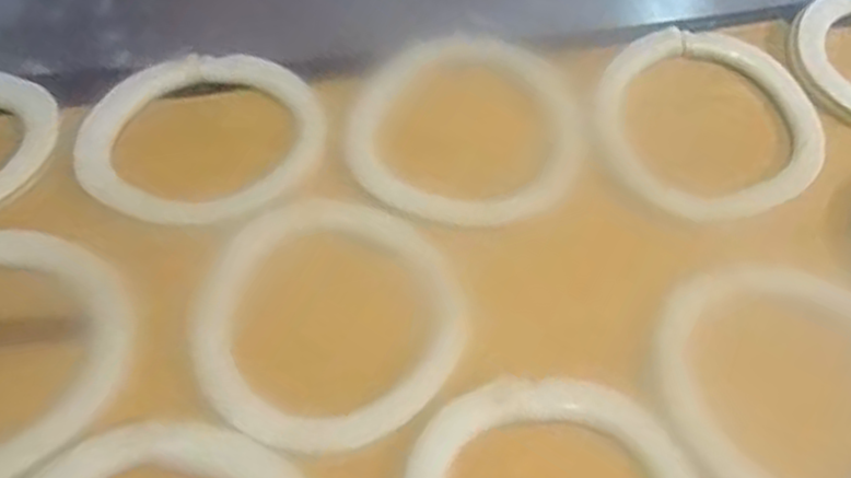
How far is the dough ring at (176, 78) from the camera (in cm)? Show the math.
Opposite edges: (74, 142), (325, 142)
Actual size ≈ 18.0 cm
Size in pixels = 325 - 74 = 251 px
Focal length ≈ 790 px
Depth = focal length · actual size / size in pixels = 790 · 18.0 / 251 = 56.7 cm
